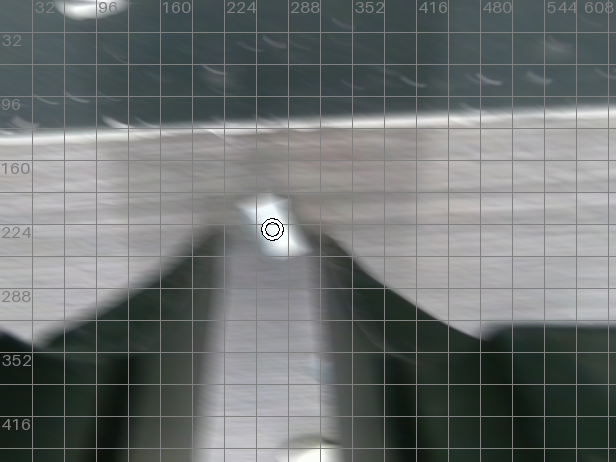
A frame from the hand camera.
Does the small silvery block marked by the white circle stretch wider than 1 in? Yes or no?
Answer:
No.
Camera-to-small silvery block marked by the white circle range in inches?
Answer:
Roughly 6 in from the viewpoint.
